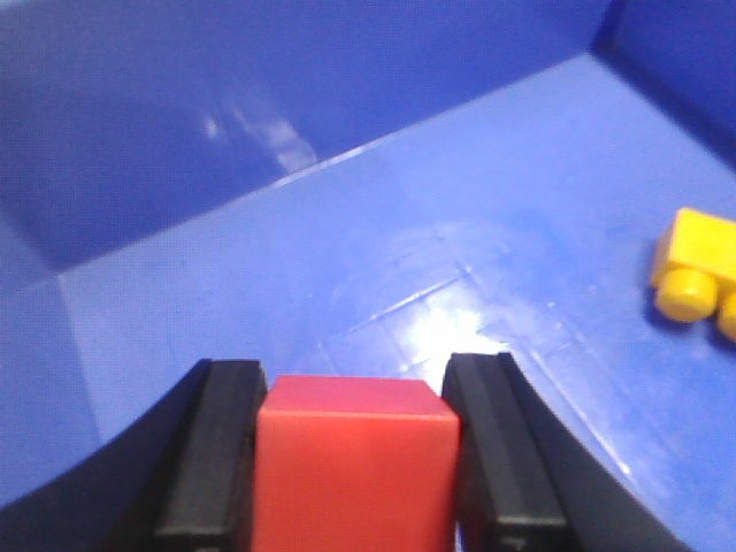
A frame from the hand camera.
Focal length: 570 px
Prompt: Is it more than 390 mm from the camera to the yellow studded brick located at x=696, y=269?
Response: Nope

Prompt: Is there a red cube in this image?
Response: Yep

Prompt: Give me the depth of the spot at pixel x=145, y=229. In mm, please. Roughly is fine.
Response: ~351 mm

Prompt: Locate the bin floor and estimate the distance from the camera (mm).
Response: x=460, y=229, 355 mm

